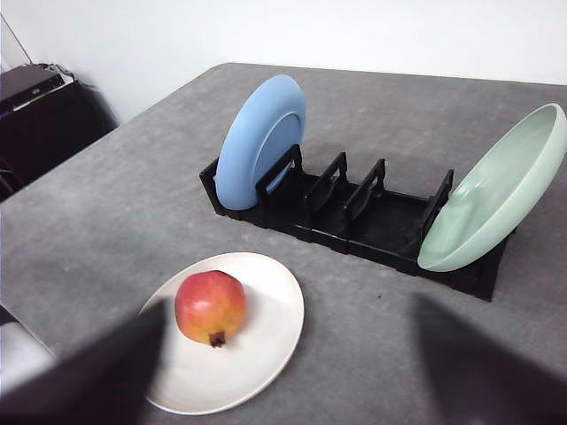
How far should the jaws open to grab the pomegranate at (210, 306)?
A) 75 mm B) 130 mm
A
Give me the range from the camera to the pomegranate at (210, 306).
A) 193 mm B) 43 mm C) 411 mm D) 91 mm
C
